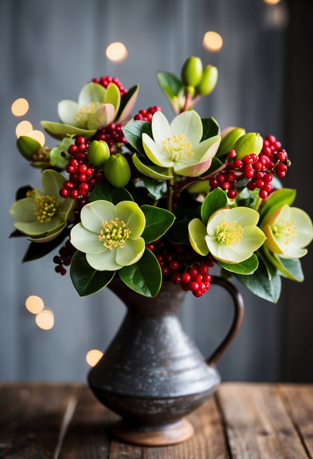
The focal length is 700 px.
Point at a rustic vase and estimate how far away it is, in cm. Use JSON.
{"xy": [157, 367], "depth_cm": 74.2}
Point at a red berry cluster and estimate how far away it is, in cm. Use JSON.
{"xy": [182, 266], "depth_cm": 70.8}
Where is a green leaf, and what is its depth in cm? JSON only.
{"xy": [143, 275], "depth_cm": 66.3}
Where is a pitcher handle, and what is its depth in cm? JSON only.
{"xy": [235, 320], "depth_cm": 78.3}
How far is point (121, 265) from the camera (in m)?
0.657
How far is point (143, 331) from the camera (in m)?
0.757
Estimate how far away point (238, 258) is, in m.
0.662
